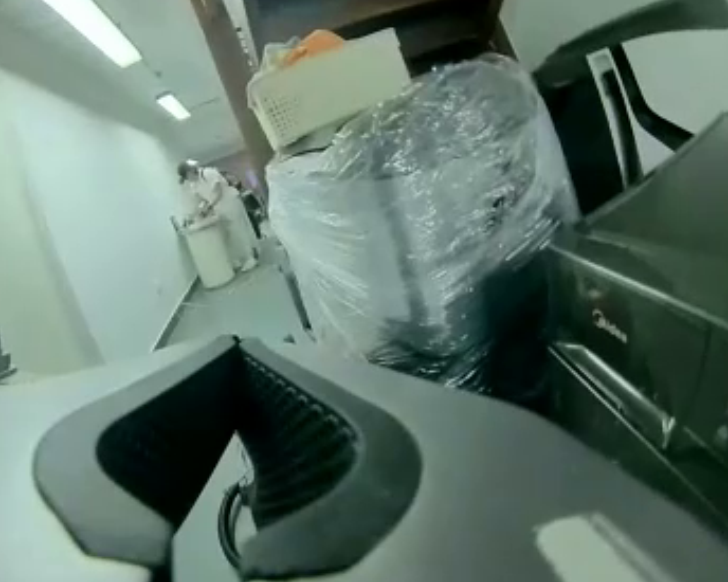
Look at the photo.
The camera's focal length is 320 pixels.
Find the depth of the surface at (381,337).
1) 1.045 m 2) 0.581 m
2
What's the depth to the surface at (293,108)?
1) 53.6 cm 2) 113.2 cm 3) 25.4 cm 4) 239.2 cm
1
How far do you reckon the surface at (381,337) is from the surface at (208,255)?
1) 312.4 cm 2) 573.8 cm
1
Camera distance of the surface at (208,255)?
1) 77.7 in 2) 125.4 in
2
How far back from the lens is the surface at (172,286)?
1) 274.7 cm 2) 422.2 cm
1
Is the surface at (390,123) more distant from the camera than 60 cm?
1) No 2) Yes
1
